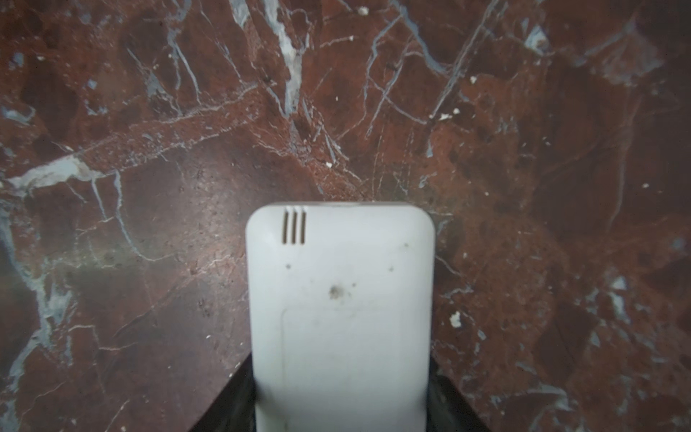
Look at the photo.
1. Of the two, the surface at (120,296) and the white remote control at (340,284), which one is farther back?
surface at (120,296)
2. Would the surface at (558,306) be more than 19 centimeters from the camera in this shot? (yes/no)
No
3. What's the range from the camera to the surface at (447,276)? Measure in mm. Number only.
109
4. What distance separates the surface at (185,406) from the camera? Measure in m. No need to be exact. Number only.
0.11
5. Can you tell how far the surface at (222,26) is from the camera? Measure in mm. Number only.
113
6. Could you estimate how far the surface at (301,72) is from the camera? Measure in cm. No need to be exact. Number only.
11
